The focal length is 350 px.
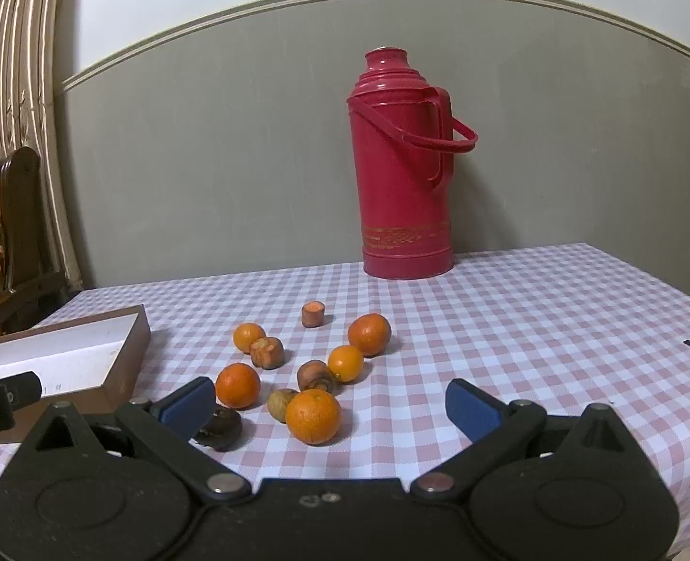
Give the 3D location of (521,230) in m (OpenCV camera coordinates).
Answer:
(0.353, -0.103, 0.646)

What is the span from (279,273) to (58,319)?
46.1cm

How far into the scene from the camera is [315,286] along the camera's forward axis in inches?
21.87

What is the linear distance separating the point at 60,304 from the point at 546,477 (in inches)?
37.53

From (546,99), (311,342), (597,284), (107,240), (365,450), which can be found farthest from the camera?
(107,240)

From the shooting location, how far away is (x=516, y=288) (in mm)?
455

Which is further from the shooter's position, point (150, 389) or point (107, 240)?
point (107, 240)

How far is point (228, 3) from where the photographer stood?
558 mm

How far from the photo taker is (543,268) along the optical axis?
0.522 m

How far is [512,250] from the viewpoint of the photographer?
2.078 ft

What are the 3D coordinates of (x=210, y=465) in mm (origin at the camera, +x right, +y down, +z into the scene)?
(-26, 36, 59)

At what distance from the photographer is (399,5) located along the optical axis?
0.534 metres

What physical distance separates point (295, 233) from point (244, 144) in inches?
8.05

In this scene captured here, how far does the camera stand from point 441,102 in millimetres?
436

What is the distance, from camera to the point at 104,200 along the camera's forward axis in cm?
68.7

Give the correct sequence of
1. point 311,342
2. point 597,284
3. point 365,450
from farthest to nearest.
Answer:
point 597,284 > point 311,342 > point 365,450

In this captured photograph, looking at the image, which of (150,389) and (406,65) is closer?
(150,389)

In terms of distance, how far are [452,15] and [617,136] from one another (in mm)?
434

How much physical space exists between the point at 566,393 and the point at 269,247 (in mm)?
585

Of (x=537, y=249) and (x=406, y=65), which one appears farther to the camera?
(x=537, y=249)

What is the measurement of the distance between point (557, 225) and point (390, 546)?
75.2cm

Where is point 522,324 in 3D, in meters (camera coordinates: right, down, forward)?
(0.197, 0.047, 0.358)

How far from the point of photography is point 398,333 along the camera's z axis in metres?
0.375
